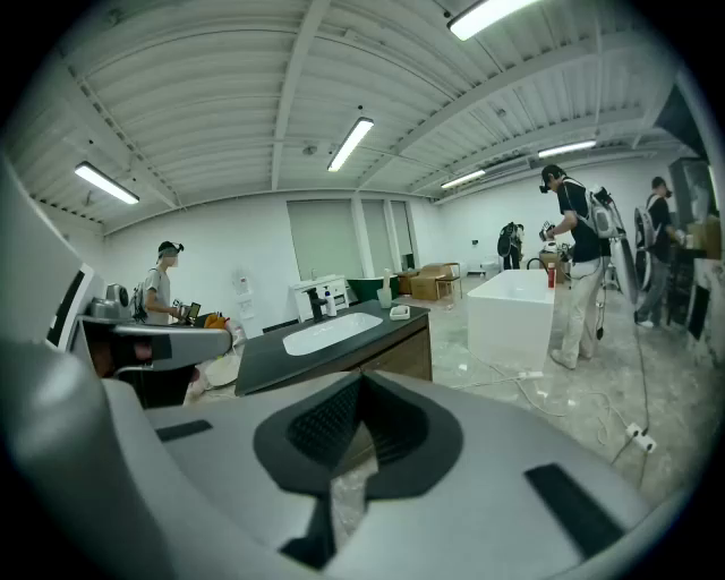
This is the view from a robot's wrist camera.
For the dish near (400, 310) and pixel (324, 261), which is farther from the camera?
pixel (324, 261)
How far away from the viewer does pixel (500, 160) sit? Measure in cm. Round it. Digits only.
267
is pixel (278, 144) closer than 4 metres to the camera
Yes.
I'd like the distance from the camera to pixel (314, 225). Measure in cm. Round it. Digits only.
352
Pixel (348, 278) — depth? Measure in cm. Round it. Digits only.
398
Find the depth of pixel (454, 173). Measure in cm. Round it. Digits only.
315
